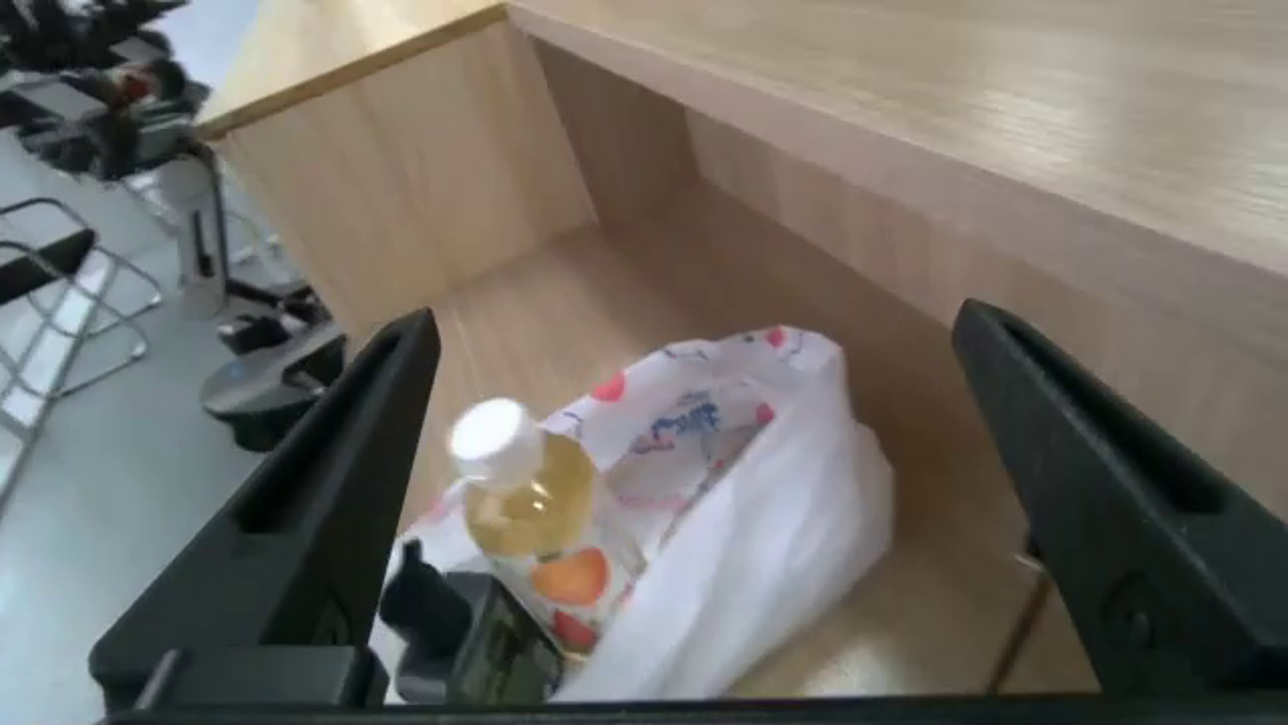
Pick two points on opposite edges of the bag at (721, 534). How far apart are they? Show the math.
True size ≈ 20.9 cm
Opposite edges: (713, 343), (728, 685)
Size in the image = √((728 − 713)² + (685 − 343)²) = 342 px
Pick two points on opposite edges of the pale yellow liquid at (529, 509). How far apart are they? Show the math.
True size ≈ 6.5 cm
Opposite edges: (479, 544), (592, 467)
Size in the image = √((592 − 479)² + (544 − 467)²) = 137 px
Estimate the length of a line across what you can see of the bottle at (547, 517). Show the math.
True size ≈ 6.1 cm
Opposite edges: (490, 557), (595, 485)
Size in the image = √((595 − 490)² + (557 − 485)²) = 127 px
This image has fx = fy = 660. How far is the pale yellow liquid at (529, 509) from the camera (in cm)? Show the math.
Distance = focal length × true size / size in the image = 660 × 6.5 / 137 = 31.3 cm
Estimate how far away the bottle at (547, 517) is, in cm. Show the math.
Distance = focal length × true size / size in the image = 660 × 6.1 / 127 = 31.7 cm
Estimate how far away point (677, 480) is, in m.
0.46
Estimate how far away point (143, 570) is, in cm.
152.5
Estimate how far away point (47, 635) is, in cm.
147.2
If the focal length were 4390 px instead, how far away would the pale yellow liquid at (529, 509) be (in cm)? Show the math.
Distance = focal length × true size / size in the image = 4390 × 6.5 / 137 = 208.3 cm
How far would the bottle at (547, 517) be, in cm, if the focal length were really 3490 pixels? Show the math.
Distance = focal length × true size / size in the image = 3490 × 6.1 / 127 = 167.6 cm
